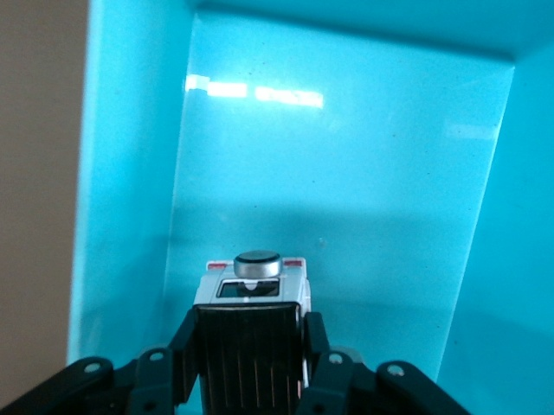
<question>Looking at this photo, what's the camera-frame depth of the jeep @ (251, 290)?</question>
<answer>147 mm</answer>
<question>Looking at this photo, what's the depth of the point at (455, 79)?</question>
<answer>225 mm</answer>
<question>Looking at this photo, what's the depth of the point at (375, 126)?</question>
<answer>229 mm</answer>
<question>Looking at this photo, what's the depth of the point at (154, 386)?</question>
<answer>98 mm</answer>
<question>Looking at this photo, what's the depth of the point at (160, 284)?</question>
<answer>232 mm</answer>
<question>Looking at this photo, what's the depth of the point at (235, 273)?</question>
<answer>153 mm</answer>
